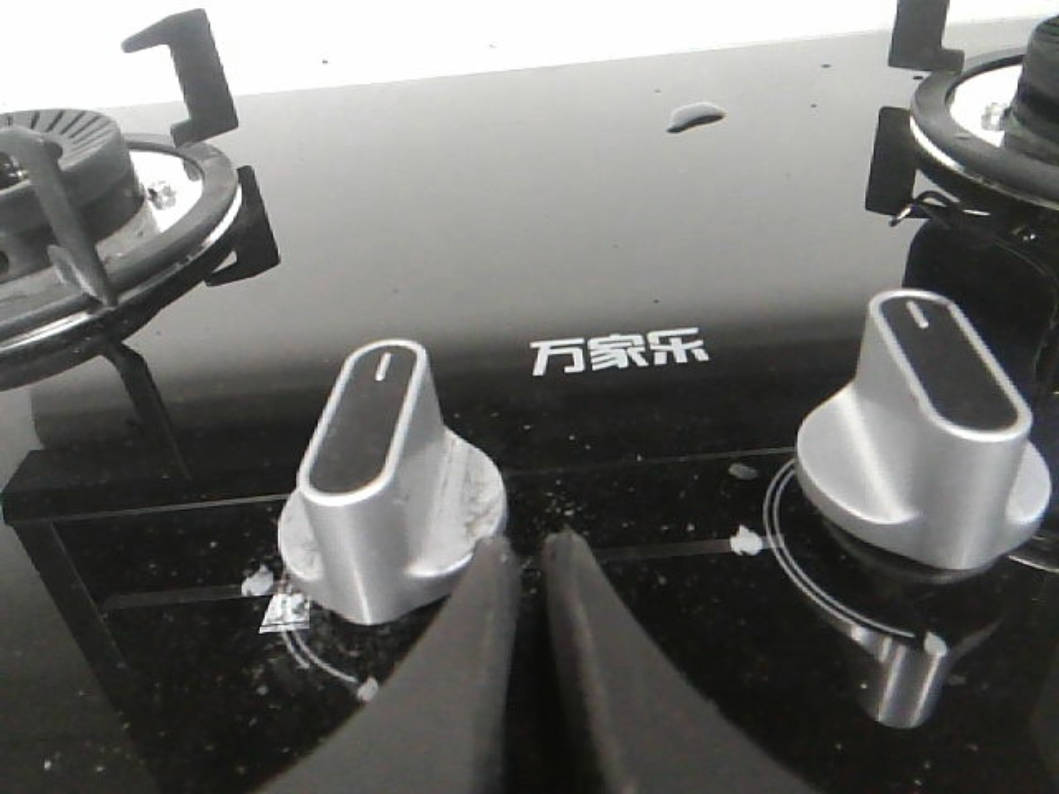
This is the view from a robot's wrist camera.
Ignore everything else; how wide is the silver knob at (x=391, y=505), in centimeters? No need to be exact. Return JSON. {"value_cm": 4}
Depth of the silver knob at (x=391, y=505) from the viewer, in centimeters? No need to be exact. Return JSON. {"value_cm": 14}
